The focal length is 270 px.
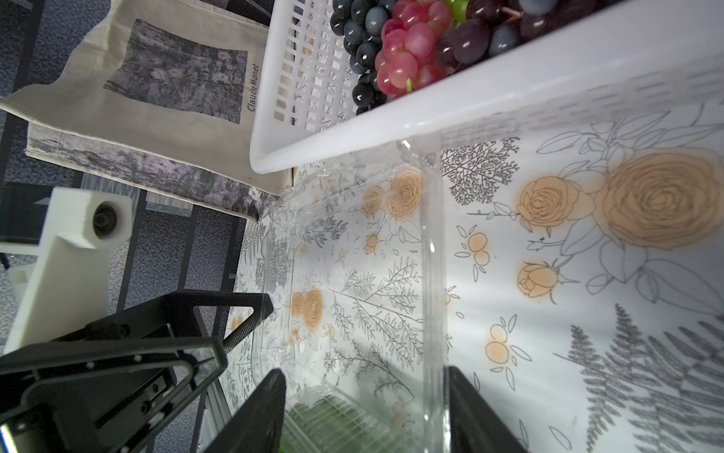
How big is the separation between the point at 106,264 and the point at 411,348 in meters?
0.209

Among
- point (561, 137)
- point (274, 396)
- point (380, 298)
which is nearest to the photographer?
point (274, 396)

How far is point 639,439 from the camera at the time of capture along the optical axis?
106mm

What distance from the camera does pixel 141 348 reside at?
11.4cm

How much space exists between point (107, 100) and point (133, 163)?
0.083m

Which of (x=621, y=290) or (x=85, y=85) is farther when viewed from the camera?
(x=85, y=85)

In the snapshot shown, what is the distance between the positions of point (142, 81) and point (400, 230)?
0.431 meters

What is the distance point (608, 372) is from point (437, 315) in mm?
88

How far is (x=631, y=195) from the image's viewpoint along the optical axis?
121 mm

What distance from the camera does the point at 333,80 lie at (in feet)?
0.845

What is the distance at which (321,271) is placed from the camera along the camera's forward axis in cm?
31.2

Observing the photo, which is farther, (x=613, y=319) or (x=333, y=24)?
(x=333, y=24)

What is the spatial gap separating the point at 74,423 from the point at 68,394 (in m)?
0.011

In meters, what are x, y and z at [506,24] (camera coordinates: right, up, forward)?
(0.073, 0.096, 0.138)

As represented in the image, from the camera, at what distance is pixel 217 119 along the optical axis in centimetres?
40.3

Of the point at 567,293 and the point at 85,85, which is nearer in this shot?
the point at 567,293

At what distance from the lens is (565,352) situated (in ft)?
0.423

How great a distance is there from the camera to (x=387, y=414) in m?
0.204

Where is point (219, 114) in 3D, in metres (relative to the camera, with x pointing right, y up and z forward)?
(-0.219, 0.160, 0.407)

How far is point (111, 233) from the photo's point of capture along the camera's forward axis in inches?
6.37

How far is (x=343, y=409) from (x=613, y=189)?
24.7cm

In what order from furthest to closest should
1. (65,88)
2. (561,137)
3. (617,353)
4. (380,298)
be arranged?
(65,88) → (380,298) → (561,137) → (617,353)

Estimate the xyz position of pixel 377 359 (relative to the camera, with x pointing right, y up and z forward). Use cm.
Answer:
(1.2, -10.4, 22.2)
